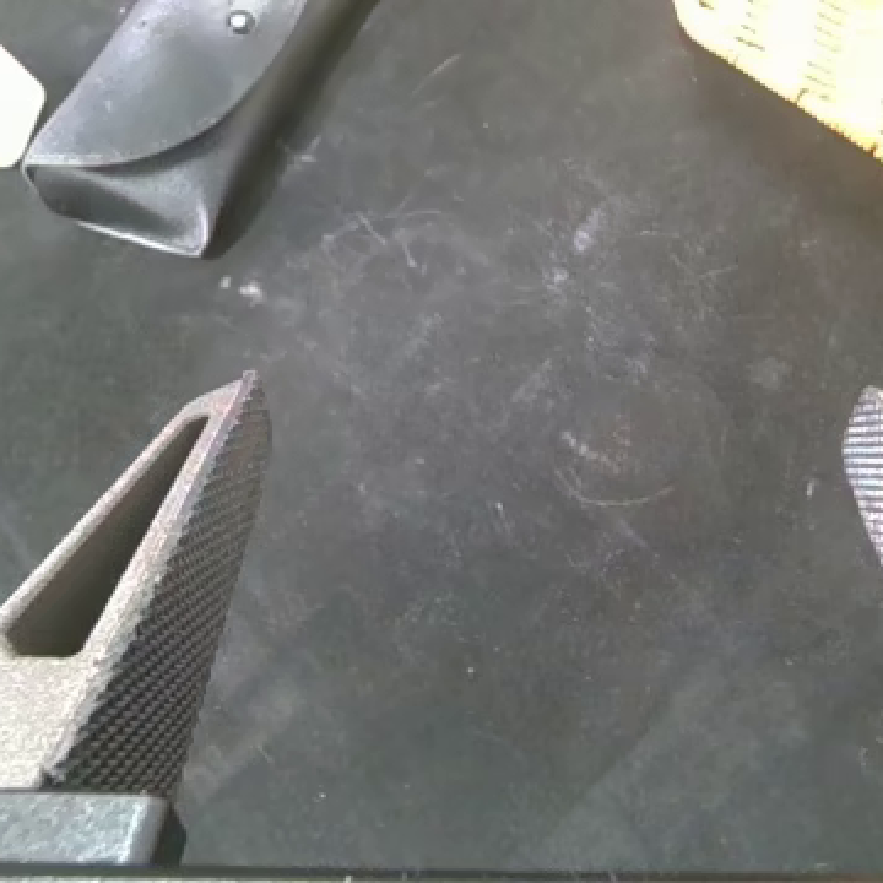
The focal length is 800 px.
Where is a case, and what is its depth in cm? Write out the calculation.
Position in the image: (172, 126)
Edge pixels: (108, 43), (265, 143)
Apparent size = sqrt((265 - 108)^2 + (143 - 43)^2) = 186 px
Physical size ≈ 7.0 cm
Distance from the camera = focal length * physical size / apparent size = 800 * 7.0 / 186 = 30.1 cm
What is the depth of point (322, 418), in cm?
28.3
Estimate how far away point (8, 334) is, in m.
0.316
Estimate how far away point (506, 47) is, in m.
0.312
